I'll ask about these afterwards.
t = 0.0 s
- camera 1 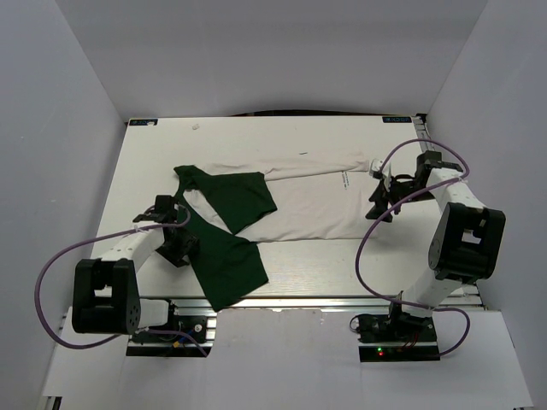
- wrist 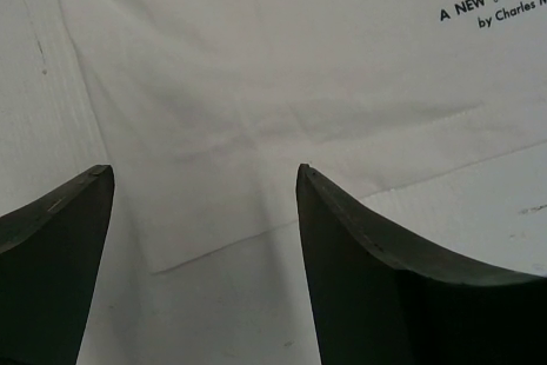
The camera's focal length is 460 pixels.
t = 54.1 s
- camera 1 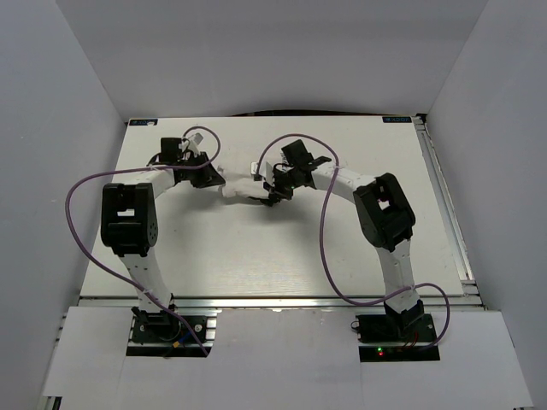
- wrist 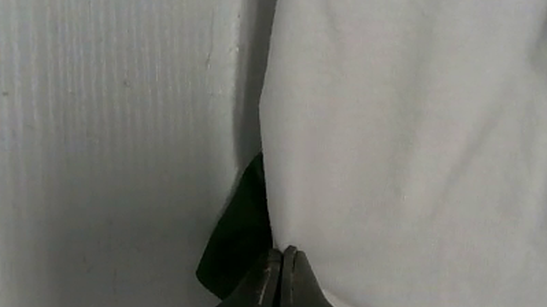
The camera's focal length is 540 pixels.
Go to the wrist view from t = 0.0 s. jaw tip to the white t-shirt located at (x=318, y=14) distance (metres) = 0.123
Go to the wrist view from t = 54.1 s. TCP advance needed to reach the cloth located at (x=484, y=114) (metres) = 0.052
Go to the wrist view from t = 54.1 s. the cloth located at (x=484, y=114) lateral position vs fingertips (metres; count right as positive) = 0.064
